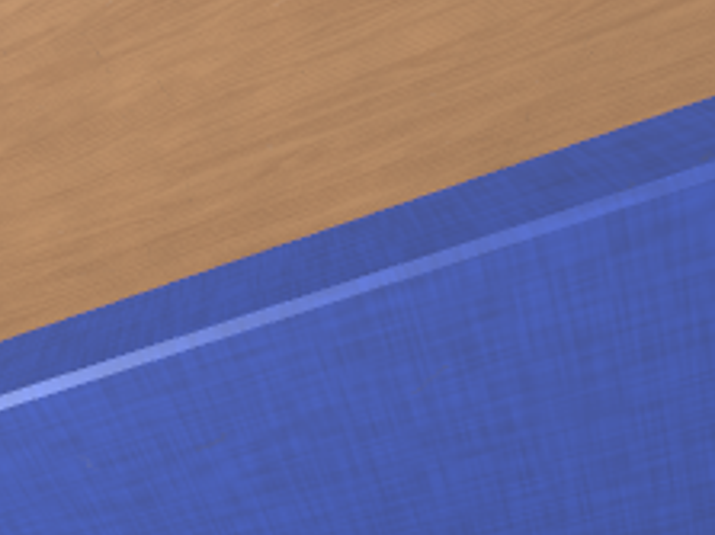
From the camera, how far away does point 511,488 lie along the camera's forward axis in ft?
0.592

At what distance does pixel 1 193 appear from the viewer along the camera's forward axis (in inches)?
32.85

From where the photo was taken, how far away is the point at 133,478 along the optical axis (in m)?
0.167

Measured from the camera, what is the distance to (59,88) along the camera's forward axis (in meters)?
0.804

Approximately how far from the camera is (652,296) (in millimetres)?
166
